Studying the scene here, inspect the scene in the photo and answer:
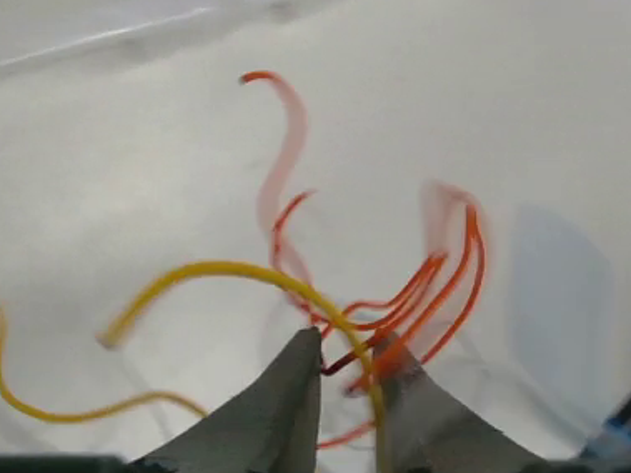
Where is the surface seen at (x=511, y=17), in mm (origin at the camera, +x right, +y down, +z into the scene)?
(112, -125, 377)

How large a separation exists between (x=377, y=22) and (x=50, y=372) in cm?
21.6

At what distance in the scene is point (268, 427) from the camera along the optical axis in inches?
3.51

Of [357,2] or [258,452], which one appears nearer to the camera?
[258,452]

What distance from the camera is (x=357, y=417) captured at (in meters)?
0.32

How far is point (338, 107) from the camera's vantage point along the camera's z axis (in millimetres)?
312

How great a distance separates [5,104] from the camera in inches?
9.26

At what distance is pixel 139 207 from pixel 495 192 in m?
0.20

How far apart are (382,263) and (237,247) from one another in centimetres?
8.0

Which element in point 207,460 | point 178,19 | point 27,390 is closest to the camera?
point 207,460

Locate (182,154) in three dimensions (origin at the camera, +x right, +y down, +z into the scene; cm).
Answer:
(-5.4, -3.2, 27.0)

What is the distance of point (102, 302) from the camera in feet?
0.83

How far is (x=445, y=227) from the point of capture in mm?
350

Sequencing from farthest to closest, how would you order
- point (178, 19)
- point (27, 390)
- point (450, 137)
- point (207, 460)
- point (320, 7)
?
point (450, 137) > point (320, 7) > point (178, 19) > point (27, 390) > point (207, 460)

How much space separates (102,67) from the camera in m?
0.25

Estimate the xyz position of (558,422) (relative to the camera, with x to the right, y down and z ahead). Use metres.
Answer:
(0.156, 0.120, 0.407)

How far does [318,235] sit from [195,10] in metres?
0.11

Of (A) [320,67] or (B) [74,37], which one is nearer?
(B) [74,37]

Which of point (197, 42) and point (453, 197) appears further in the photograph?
point (453, 197)

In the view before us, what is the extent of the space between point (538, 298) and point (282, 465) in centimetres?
33.4

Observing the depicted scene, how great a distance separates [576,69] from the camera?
1.347 ft

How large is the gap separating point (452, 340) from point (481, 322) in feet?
0.08

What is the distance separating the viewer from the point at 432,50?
34.3 cm
